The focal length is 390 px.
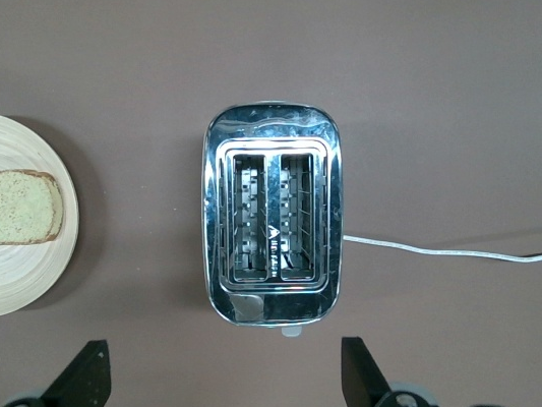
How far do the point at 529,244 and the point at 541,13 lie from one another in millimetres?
357

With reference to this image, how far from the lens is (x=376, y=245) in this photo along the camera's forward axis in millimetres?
624

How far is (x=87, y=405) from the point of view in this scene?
0.417ft

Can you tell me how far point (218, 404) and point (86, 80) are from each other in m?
0.547

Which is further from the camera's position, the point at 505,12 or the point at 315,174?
the point at 505,12

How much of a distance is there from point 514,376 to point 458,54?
0.521m

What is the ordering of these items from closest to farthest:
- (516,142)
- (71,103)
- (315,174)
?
1. (315,174)
2. (71,103)
3. (516,142)

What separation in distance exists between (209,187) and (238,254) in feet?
0.399

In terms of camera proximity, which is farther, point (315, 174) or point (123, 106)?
point (123, 106)

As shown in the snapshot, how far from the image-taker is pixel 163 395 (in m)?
0.617

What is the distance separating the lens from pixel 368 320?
2.068 feet

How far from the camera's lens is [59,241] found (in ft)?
1.860

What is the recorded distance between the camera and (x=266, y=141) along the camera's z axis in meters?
0.432

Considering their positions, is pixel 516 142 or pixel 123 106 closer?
pixel 123 106

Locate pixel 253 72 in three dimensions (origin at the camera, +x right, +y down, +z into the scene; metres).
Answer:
(-0.027, -0.199, 0.598)

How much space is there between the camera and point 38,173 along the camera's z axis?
55.3 centimetres

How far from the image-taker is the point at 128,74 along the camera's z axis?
0.587 meters

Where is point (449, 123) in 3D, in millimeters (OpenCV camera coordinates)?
(276, -124, 620)

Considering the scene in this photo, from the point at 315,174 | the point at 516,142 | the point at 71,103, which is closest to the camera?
the point at 315,174

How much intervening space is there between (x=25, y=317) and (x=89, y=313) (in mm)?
103

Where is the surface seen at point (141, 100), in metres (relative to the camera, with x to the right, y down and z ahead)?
(-0.198, -0.158, 0.591)

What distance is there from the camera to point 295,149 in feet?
1.430

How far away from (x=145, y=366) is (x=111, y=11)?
55.3 cm
